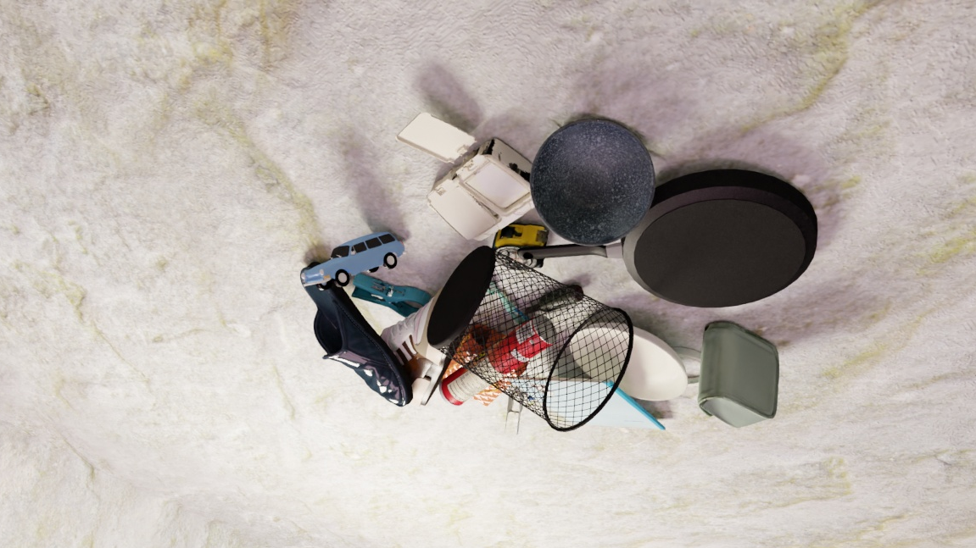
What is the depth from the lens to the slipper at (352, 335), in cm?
119.7
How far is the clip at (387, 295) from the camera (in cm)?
119.6
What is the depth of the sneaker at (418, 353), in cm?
117.6
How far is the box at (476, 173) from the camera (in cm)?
93.5
